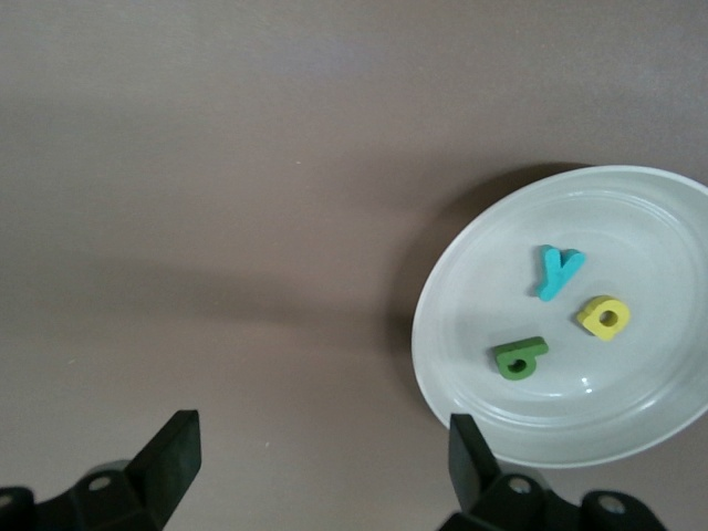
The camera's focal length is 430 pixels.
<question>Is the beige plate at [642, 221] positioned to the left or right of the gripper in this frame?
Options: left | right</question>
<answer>right</answer>
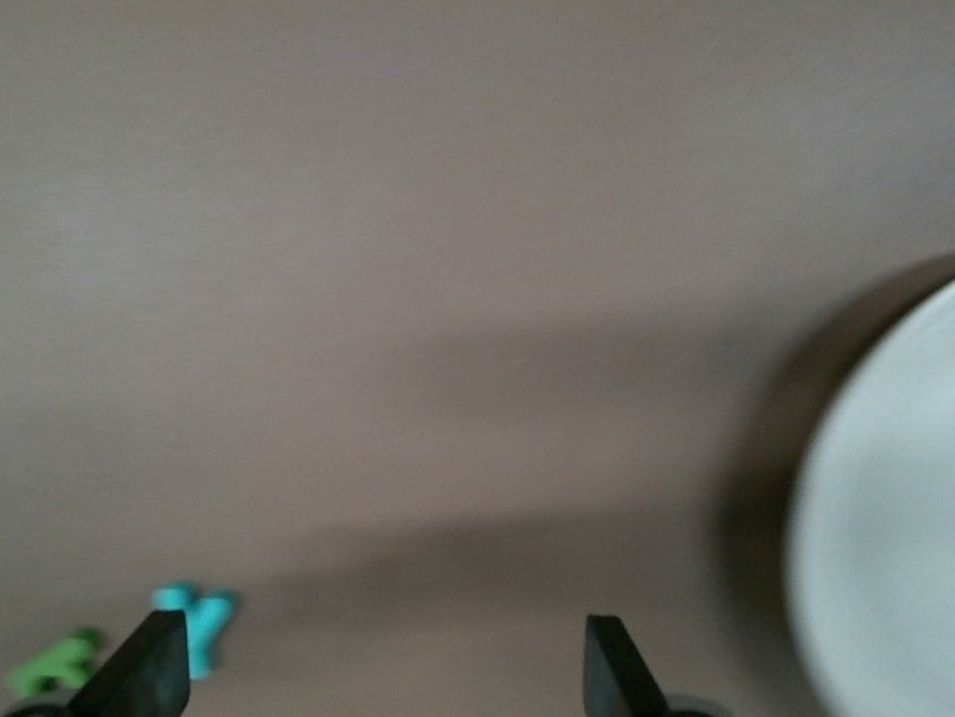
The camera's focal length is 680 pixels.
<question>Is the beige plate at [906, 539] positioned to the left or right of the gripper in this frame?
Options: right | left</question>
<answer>right</answer>
